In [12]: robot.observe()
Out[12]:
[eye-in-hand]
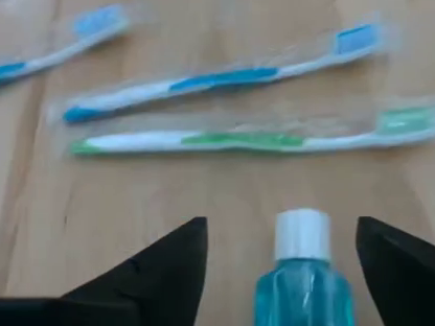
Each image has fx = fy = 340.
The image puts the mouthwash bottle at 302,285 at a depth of 10.5 centimetres.
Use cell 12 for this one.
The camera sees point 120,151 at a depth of 17.7 centimetres.
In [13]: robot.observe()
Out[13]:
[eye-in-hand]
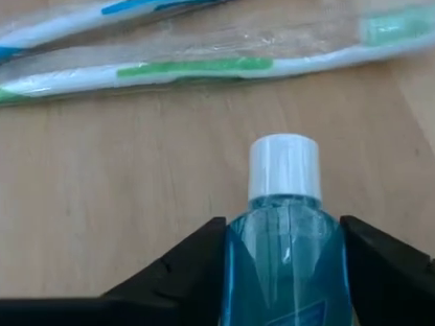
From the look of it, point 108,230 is 11.8 centimetres from the camera.
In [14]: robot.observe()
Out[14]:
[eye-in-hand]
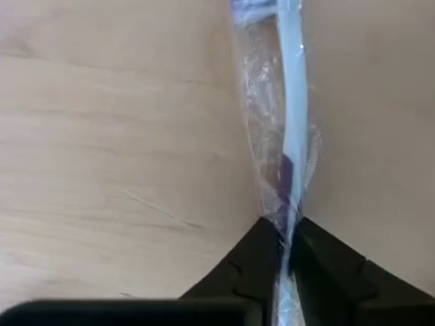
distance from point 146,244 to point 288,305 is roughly 4.8 centimetres
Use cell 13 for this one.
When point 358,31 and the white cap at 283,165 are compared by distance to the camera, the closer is the white cap at 283,165.
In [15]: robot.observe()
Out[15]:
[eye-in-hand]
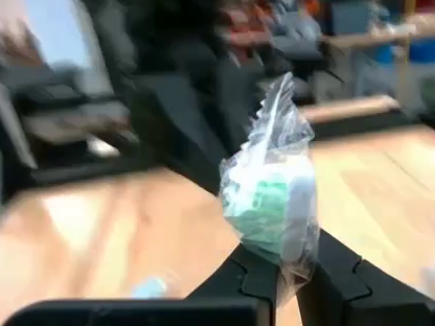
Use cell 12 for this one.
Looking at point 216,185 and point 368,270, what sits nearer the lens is point 368,270.
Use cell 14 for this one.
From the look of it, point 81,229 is 10.2 centimetres from the camera.
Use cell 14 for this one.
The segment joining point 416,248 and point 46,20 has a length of 11.9 centimetres.
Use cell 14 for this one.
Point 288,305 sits 10.4 centimetres from the camera.
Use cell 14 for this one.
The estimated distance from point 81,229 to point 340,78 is 8.4 centimetres.
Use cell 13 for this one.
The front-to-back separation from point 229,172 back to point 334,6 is 2.5 centimetres.
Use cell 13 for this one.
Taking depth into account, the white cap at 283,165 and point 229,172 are 3.0 centimetres apart.
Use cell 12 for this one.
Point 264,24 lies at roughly 21.8 centimetres from the camera.
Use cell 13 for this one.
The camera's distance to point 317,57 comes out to 13.0 centimetres.
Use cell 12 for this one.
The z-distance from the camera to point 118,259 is 15.1 centimetres.
